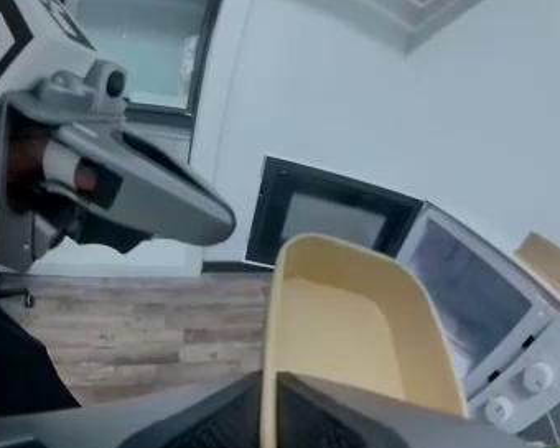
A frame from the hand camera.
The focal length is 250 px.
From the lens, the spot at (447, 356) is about 5 inches away.
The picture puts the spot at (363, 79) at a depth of 48 inches.
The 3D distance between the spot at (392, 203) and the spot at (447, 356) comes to 16 inches.
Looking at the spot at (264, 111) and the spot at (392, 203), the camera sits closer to the spot at (392, 203).
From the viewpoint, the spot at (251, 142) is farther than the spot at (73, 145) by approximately 44 inches.
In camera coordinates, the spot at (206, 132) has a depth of 44 inches.
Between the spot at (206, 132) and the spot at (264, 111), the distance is 12 inches.
